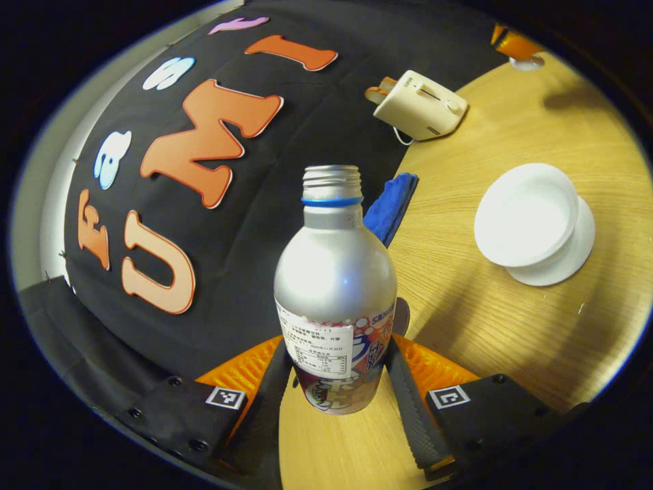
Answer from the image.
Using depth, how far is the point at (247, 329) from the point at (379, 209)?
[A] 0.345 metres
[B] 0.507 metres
B
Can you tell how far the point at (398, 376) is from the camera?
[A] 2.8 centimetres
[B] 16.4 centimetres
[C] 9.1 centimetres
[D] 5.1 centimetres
C
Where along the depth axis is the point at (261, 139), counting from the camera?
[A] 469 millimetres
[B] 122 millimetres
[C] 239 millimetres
A
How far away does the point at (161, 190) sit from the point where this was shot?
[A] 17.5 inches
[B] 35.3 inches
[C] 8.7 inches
A
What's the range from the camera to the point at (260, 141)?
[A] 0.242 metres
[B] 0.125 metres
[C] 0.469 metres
C
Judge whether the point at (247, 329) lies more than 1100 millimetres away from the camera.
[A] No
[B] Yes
A
